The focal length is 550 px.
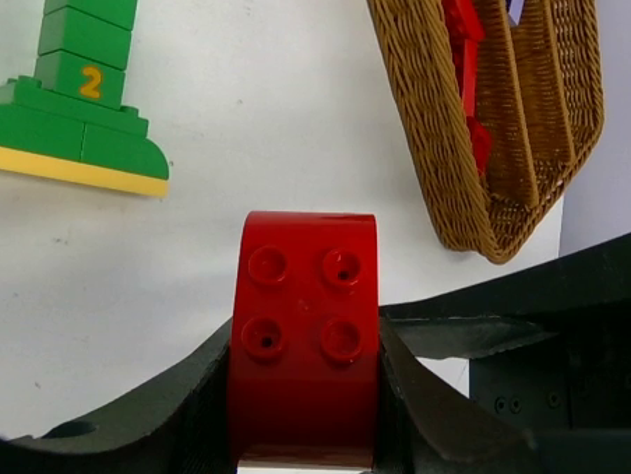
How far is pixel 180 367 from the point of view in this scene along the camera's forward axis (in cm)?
10.3

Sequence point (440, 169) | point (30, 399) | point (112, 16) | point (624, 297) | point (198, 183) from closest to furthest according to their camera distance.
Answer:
point (624, 297)
point (112, 16)
point (30, 399)
point (198, 183)
point (440, 169)

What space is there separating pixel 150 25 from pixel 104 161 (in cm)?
9.1

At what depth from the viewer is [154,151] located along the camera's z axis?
0.936ft

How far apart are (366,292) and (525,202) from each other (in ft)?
1.57

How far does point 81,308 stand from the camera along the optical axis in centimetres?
29.8

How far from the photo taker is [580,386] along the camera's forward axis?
0.16 metres

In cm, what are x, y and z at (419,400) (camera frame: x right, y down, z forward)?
(1.7, 2.6, 8.7)

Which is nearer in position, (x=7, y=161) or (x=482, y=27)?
(x=7, y=161)

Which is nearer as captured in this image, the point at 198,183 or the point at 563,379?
the point at 563,379

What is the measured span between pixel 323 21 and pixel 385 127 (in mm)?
104

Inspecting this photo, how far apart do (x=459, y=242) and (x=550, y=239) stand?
278 mm

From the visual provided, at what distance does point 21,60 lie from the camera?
26.5cm

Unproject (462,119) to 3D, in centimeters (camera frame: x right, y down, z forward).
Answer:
(11.5, -9.2, 42.8)

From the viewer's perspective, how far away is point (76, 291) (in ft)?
0.97

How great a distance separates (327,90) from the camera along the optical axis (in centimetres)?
40.9

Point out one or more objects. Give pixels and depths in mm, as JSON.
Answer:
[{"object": "green brick", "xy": [91, 83], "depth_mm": 259}, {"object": "tray", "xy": [405, 87], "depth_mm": 449}, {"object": "yellow plate", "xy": [39, 167], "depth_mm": 248}, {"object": "round red brick", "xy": [305, 297], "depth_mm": 115}]

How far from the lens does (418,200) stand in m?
0.51
